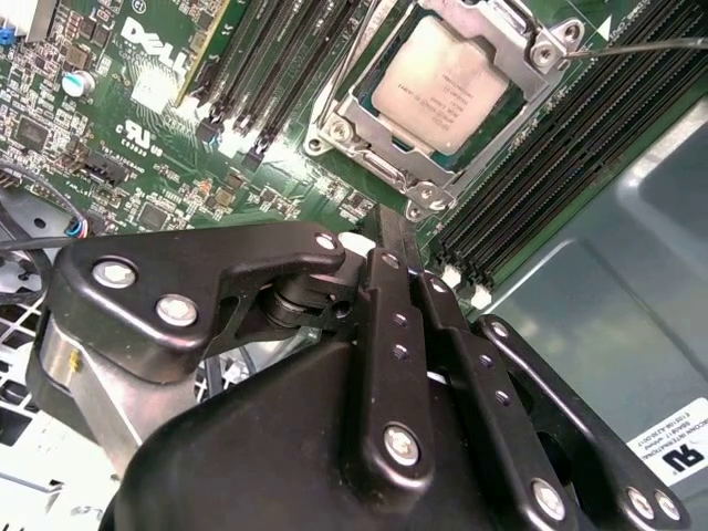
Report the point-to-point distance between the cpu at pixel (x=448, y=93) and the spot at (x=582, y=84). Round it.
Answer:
Around 2 inches.
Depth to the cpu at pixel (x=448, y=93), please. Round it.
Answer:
Somewhere near 7 inches.
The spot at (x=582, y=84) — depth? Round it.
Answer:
Roughly 7 inches.
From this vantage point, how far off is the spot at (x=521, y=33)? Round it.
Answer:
6 inches, roughly.
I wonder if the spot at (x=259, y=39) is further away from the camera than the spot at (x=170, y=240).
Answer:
Yep
